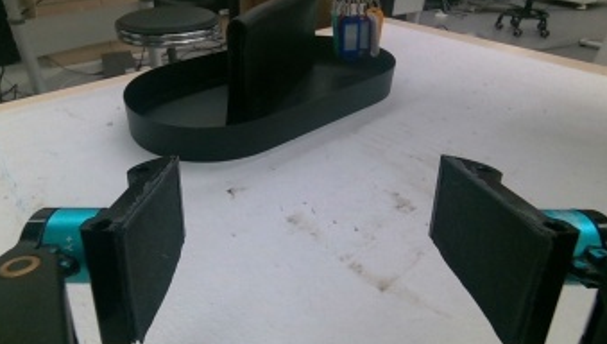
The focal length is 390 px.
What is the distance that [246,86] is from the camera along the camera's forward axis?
0.305 m

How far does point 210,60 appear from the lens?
41.6 cm

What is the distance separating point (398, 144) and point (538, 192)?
0.347ft

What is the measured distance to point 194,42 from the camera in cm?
111.7

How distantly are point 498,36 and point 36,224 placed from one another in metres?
3.450

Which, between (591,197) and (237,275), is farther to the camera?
(591,197)

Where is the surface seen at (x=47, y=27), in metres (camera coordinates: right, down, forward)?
(-1.049, -0.592, 1.516)

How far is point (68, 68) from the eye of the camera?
2.130 m

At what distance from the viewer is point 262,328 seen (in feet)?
0.596

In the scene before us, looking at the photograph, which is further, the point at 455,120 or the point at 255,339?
the point at 455,120

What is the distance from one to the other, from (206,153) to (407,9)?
2.514m

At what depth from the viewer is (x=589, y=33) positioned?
313.1 cm

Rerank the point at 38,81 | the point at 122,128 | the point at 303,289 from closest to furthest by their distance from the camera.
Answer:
the point at 303,289
the point at 122,128
the point at 38,81

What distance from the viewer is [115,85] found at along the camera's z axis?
41.9 centimetres

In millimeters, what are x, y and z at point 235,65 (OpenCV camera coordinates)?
(-52, -81, 294)

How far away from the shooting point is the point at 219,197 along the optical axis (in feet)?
0.858

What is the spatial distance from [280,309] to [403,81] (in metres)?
0.341

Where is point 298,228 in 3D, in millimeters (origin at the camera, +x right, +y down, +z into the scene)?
(-4, 35, 241)

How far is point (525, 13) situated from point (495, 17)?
314mm

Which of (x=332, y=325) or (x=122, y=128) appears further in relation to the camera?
(x=122, y=128)

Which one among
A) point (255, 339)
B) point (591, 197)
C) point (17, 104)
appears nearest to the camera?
point (255, 339)

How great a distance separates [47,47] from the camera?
1.543 metres

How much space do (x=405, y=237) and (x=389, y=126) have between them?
147 mm
